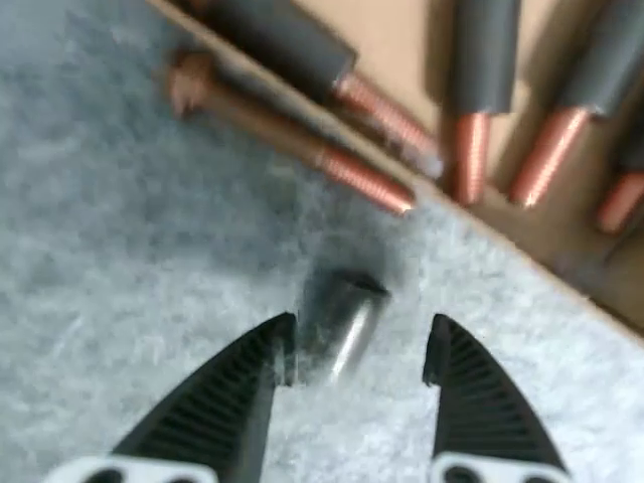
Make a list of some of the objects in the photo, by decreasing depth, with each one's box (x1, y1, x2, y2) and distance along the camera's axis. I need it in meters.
gray metal cylinder: [296, 273, 390, 384], 0.132 m
copper bolt: [318, 149, 416, 215], 0.125 m
cardboard box: [147, 0, 644, 335], 0.125 m
copper bolt: [597, 173, 644, 234], 0.125 m
copper bolt: [510, 107, 592, 208], 0.119 m
copper bolt: [456, 113, 491, 205], 0.119 m
copper bolt: [334, 71, 443, 178], 0.116 m
copper bolt with black sleeve: [167, 50, 416, 215], 0.115 m
copper bolt with black sleeve: [510, 0, 644, 208], 0.112 m
gray metal cylinder: [558, 0, 644, 117], 0.111 m
copper bolt with black sleeve: [453, 0, 521, 205], 0.110 m
gray metal cylinder: [204, 0, 356, 104], 0.108 m
copper bolt with black sleeve: [184, 0, 443, 178], 0.108 m

